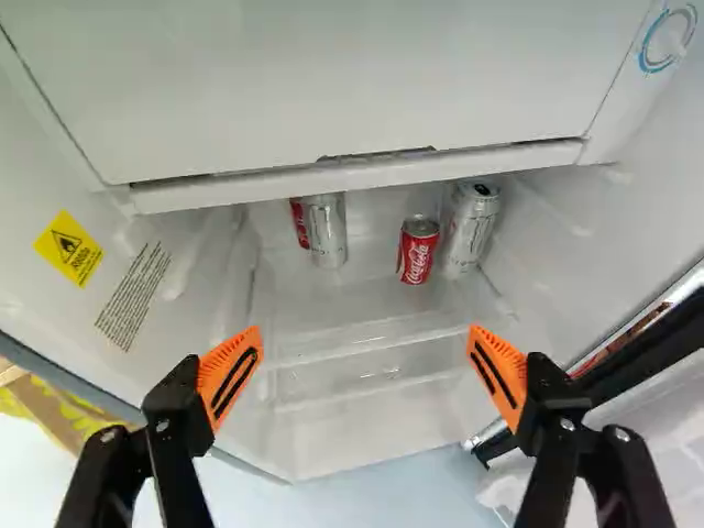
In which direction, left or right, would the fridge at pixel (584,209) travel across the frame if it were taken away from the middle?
Right.
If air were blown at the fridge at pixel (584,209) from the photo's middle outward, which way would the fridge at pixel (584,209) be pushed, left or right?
Right.
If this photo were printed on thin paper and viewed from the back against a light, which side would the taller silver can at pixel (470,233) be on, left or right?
Left.
